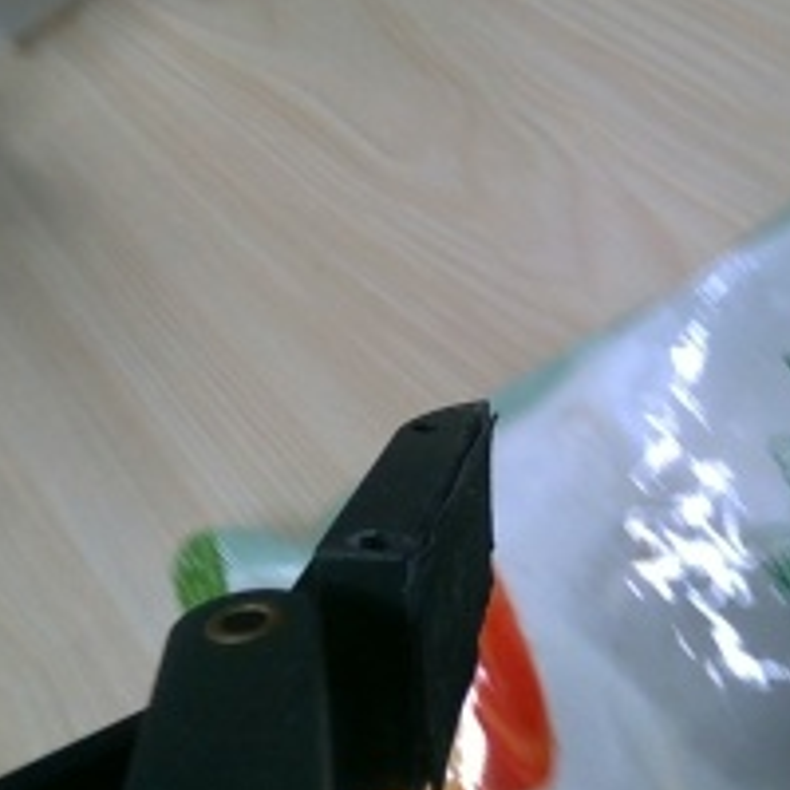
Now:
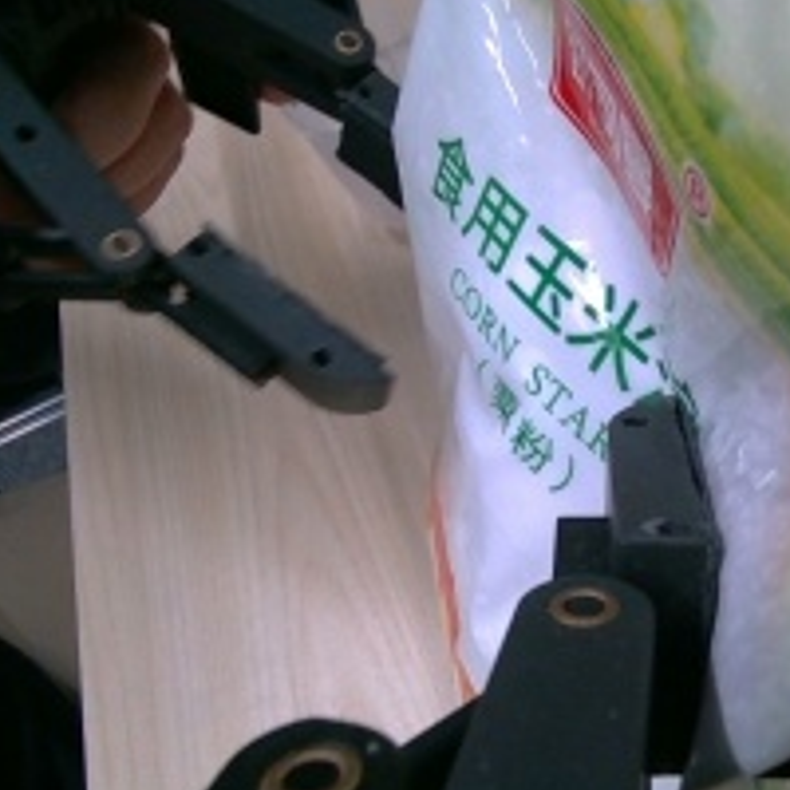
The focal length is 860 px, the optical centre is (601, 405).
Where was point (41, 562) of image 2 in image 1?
out of view
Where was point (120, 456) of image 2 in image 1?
out of view
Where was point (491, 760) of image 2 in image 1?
on the gripper
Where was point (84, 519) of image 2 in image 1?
out of view
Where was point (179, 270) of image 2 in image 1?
moved
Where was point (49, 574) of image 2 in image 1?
out of view
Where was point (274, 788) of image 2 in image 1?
on the gripper
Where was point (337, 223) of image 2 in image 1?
out of view
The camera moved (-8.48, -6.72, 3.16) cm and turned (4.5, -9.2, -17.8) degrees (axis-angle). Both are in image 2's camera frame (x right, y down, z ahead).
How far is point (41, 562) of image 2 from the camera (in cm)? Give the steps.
In image 1: out of view, so can't triangulate
Depth ≈ 35.4 cm
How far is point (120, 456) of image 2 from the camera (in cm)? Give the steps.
In image 1: out of view, so can't triangulate
Depth ≈ 27.4 cm
